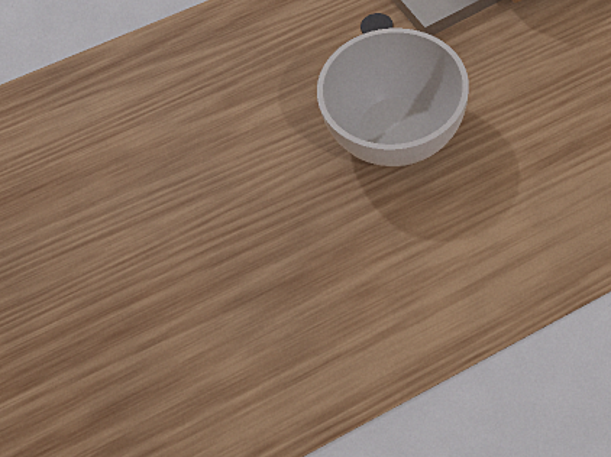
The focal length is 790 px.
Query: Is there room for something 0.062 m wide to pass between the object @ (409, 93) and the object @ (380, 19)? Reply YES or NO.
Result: NO
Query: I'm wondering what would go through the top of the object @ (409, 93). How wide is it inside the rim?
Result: roughly 0.078 m
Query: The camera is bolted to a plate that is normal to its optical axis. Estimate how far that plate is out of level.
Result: roughly 29°
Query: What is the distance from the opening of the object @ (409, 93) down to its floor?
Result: roughly 0.040 m
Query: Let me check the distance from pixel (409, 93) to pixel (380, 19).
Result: roughly 0.066 m
